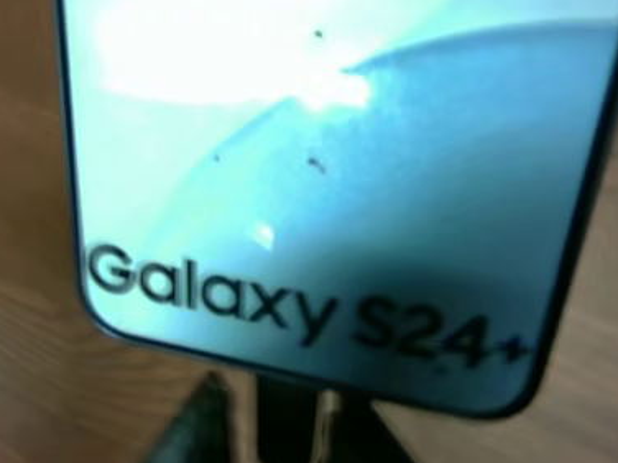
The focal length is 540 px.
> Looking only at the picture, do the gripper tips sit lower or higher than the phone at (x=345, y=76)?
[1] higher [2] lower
2
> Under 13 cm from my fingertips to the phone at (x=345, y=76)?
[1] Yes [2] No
1
